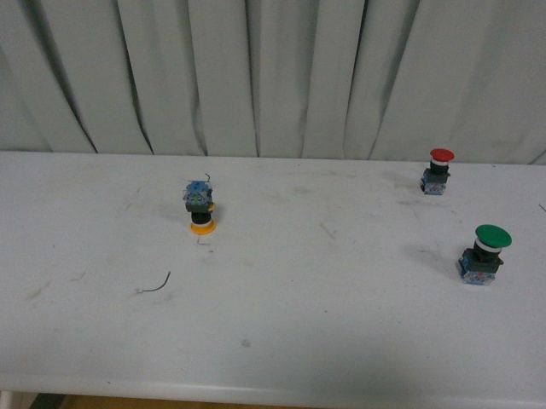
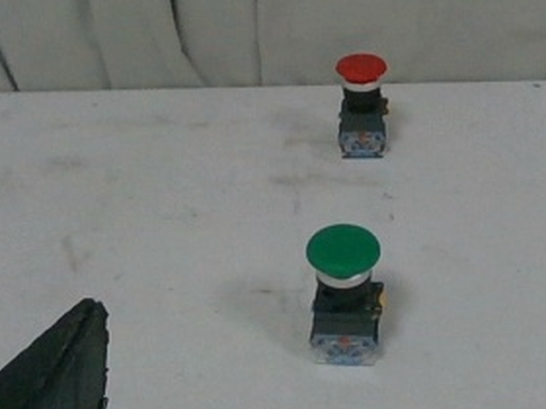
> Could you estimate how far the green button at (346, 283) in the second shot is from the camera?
39.3 centimetres
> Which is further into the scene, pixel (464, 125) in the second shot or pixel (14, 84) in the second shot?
Pixel (14, 84) in the second shot
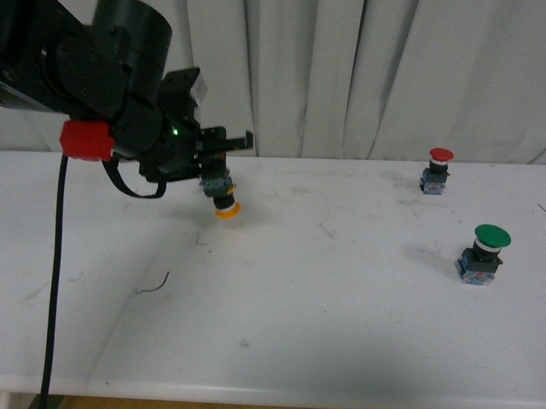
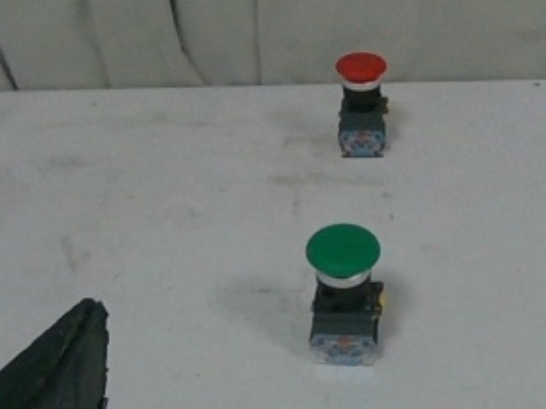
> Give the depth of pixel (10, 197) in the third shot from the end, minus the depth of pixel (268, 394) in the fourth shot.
16.6 centimetres
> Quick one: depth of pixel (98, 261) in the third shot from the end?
52.4 centimetres
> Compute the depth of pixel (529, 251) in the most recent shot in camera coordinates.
49.6 centimetres
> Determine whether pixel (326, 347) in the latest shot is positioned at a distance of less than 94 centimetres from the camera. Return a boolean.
True
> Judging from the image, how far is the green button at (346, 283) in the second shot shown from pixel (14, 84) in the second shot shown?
45.4 centimetres
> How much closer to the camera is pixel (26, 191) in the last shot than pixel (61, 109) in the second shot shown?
10.1 centimetres
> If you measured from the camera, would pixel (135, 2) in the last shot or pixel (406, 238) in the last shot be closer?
Pixel (406, 238) in the last shot
